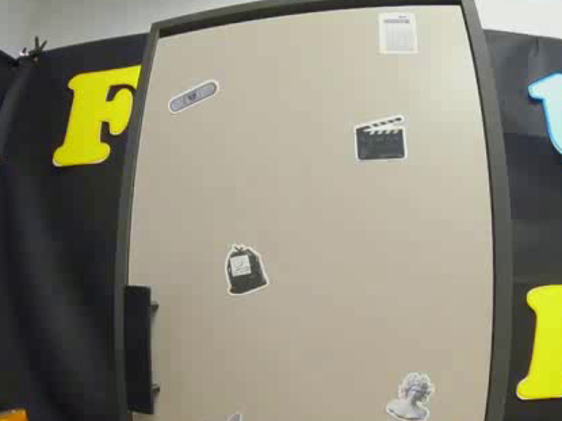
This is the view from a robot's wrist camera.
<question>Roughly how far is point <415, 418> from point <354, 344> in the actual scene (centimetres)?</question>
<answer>9.0</answer>
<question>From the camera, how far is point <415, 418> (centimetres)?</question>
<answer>30.5</answer>
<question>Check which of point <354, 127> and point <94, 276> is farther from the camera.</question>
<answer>point <94, 276></answer>
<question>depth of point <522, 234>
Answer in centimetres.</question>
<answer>79.4</answer>
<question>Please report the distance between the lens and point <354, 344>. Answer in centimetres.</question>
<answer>33.5</answer>
